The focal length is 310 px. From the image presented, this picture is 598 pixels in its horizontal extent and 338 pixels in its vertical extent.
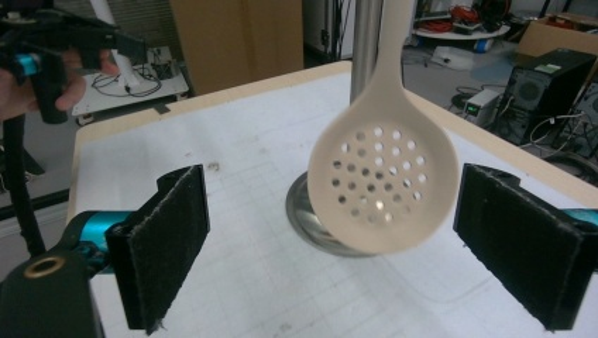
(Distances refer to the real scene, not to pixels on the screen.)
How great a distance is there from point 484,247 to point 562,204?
13.50 inches

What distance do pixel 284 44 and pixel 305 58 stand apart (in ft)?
1.423

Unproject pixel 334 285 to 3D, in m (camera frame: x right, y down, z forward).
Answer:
(0.032, 0.104, 0.273)

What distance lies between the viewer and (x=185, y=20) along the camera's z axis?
5.480 ft

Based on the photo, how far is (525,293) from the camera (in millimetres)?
73

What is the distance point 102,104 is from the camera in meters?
1.836

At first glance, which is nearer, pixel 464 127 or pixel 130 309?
pixel 130 309

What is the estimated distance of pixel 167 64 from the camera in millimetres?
2047

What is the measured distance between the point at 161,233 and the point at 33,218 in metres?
0.471

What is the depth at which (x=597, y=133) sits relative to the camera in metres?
1.317

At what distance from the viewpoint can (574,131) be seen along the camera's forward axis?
136.1 cm

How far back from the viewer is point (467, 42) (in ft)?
8.599

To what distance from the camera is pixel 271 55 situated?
1954mm

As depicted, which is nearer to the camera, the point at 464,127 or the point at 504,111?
the point at 464,127

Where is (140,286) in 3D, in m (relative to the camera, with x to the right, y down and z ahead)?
(-0.032, 0.024, 0.062)

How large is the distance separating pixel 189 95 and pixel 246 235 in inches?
74.51

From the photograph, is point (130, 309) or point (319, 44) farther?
point (319, 44)

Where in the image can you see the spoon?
(384, 183)
